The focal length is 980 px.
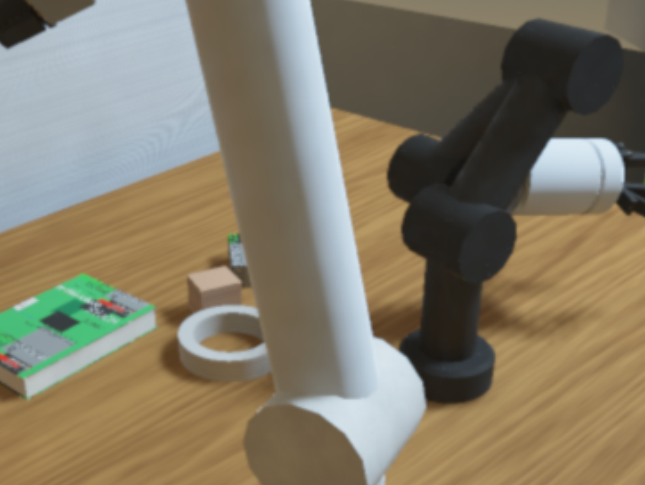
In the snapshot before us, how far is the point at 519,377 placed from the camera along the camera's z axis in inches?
37.09

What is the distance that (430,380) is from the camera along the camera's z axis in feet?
2.916

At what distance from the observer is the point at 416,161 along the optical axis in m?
0.924

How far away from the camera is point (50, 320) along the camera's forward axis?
0.968m

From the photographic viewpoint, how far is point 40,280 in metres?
1.093

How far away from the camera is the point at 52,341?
0.932m

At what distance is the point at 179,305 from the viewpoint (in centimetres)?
104.8

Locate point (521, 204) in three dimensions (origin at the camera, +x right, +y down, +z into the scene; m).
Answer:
(0.181, -0.034, 0.948)

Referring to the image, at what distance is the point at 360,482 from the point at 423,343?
13.03 inches

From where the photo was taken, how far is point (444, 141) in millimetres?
915

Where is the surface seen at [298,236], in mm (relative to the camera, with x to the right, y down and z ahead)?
(-14, -3, 560)

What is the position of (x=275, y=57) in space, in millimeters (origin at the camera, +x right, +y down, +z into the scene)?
(-25, -97, 526)

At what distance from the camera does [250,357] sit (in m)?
0.916
